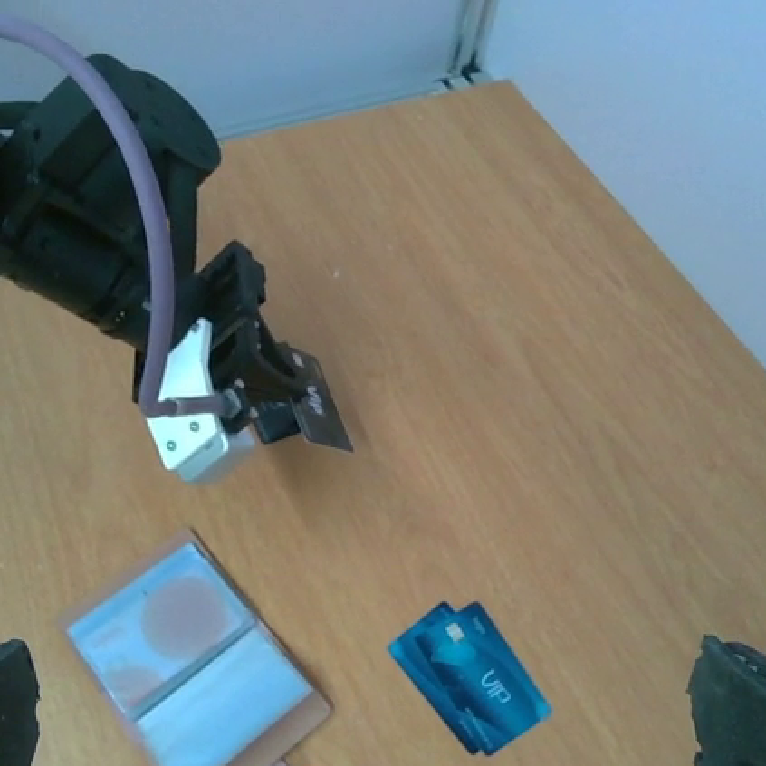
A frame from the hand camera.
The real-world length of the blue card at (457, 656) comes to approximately 3.6 inches.
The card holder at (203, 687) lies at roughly 17.0 inches from the camera.
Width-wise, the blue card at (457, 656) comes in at 2.5 inches.
